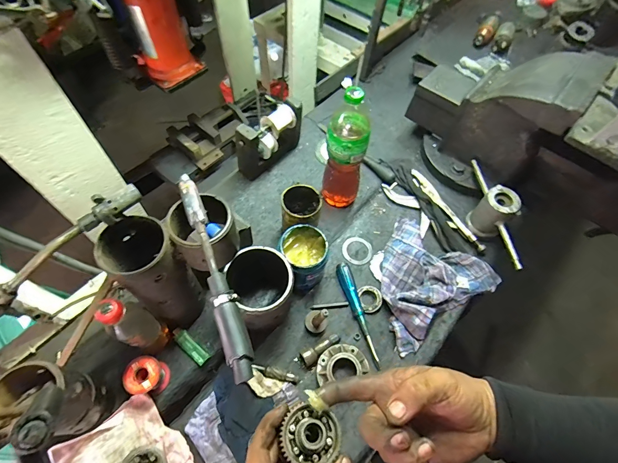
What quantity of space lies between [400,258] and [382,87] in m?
0.587

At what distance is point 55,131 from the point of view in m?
0.547

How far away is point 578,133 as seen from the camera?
1.705ft

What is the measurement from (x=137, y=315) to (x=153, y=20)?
57.4 centimetres

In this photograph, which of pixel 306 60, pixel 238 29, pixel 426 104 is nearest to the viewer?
pixel 426 104

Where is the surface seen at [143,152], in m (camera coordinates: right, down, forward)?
(-1.123, -0.535, 2.243)

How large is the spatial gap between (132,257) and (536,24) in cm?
142.6

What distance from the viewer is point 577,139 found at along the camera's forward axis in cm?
51.2

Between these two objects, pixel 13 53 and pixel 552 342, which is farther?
pixel 552 342

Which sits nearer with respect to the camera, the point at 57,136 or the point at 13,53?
the point at 13,53

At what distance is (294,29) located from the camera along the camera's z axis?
0.834 meters

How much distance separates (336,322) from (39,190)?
0.579 m

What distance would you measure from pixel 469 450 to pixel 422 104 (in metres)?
0.696

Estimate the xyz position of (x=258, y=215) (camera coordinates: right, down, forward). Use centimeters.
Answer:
(-11.0, -3.5, 72.7)

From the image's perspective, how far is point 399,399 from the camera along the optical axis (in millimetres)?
303

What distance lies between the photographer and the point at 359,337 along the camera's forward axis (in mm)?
611

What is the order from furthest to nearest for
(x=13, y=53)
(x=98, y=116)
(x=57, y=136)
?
(x=98, y=116) → (x=57, y=136) → (x=13, y=53)

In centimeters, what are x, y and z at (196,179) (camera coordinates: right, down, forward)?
(-33.7, -15.5, 99.2)

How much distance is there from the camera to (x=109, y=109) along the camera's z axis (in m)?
2.139

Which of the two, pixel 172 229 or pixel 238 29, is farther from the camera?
pixel 238 29

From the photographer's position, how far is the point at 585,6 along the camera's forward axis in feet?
3.662

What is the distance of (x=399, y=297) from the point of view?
60.4 centimetres

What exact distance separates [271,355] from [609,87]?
2.468ft
